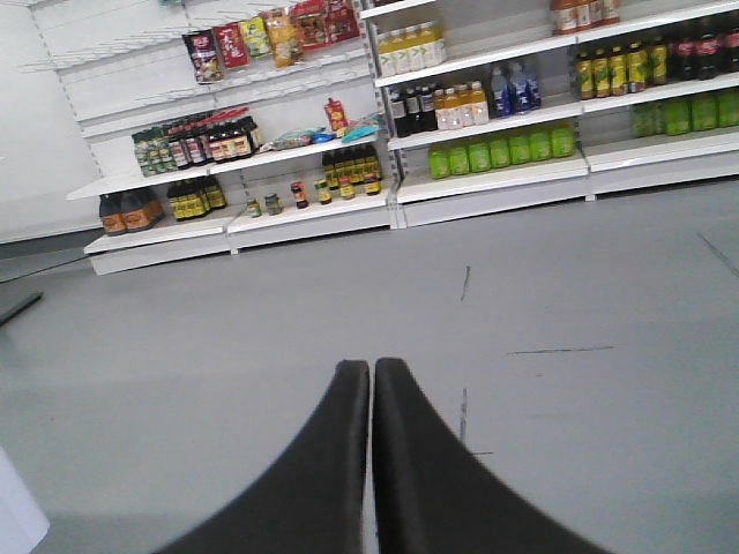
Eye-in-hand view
- The point at 181,209 or the point at 480,498: which one is nearer the camera? Tell me briefly.
- The point at 480,498, it seems.
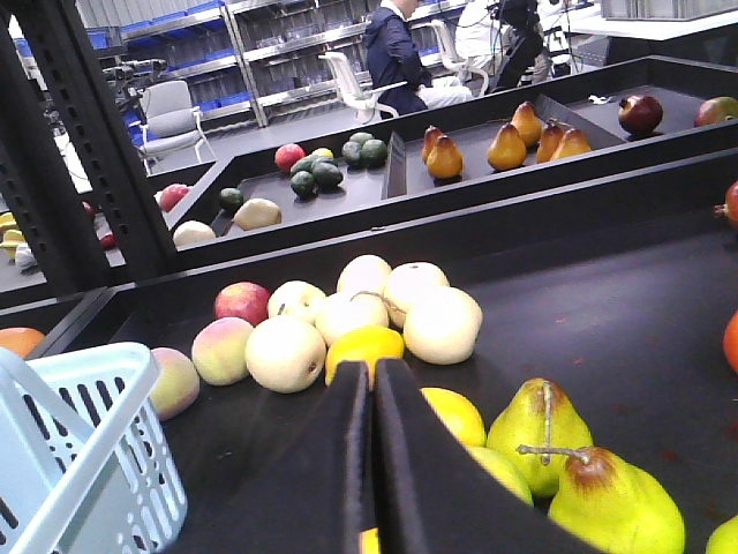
- The point at 201,314 or the point at 96,442: which one is nearer the camera? Tell me briefly.
- The point at 96,442, it seems.
